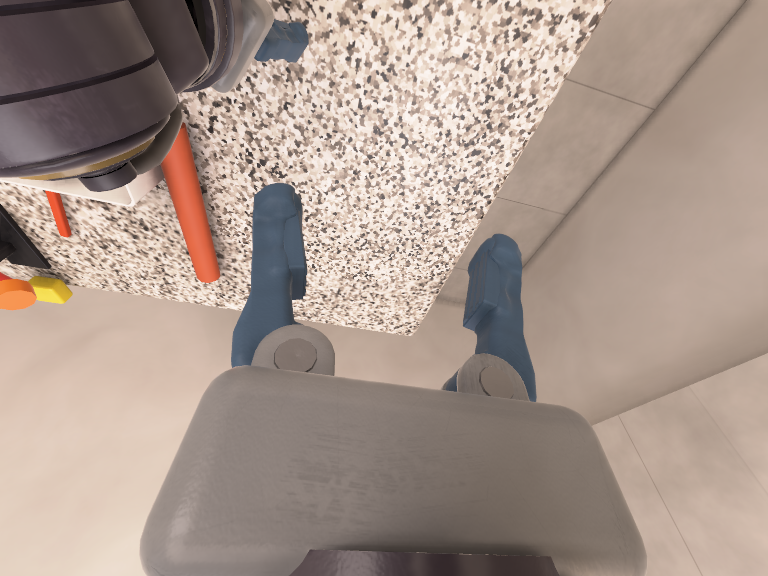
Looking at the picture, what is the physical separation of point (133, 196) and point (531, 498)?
38.5 centimetres

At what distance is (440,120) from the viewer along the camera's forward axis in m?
0.296

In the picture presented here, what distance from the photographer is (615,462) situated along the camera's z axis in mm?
891

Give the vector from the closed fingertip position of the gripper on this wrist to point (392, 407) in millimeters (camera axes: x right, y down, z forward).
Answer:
(-2, 44, -73)

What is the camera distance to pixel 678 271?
87.6cm

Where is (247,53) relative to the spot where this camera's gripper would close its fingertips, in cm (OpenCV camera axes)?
(-7.3, -9.4, 2.5)

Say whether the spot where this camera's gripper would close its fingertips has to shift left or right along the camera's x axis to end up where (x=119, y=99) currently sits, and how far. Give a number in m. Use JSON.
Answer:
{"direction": "left", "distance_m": 0.070}

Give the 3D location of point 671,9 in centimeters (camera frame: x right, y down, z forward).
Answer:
(84.1, -81.5, 84.3)

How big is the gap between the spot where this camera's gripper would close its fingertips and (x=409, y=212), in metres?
0.268

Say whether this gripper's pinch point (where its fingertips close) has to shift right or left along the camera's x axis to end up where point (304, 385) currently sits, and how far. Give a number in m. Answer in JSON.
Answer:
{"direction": "left", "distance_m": 0.017}

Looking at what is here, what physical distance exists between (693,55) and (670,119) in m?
0.181

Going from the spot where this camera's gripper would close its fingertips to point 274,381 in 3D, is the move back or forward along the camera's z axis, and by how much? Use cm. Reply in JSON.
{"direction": "back", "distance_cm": 7.5}

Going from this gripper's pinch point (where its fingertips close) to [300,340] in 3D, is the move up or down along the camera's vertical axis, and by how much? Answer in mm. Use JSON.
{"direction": "down", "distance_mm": 36}

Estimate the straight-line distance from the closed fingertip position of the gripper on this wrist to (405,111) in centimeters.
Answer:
23.0

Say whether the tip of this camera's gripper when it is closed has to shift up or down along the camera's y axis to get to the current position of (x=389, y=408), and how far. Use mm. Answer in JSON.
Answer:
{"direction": "down", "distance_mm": 44}

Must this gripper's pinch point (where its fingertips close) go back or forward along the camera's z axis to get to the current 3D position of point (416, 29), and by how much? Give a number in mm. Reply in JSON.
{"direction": "forward", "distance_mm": 124}

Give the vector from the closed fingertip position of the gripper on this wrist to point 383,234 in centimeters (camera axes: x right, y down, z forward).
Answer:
(-0.4, -5.1, 28.2)

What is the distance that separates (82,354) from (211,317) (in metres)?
0.445

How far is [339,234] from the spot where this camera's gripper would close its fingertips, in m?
0.295

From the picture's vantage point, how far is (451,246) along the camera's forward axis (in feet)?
1.369
